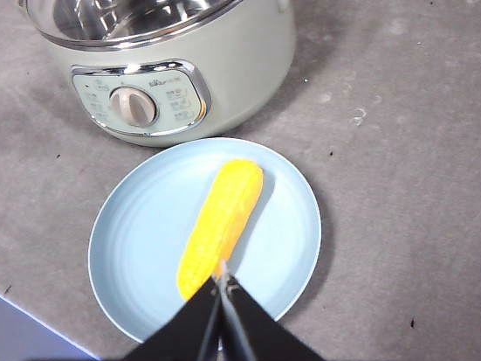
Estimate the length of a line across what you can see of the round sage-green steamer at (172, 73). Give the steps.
Real span: about 21.0 cm
Opposite edges: (62, 73), (286, 73)
Span in the image = 286 - 62 = 224 px
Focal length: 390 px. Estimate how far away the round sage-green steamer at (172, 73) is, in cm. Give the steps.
Distance from the camera = focal length * real span / span in the image = 390 * 21.0 / 224 = 36.6 cm
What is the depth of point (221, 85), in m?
0.34
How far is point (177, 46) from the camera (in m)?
0.30
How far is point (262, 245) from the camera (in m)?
0.33
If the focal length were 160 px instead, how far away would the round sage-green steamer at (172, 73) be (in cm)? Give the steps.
Distance from the camera = focal length * real span / span in the image = 160 * 21.0 / 224 = 15.0 cm
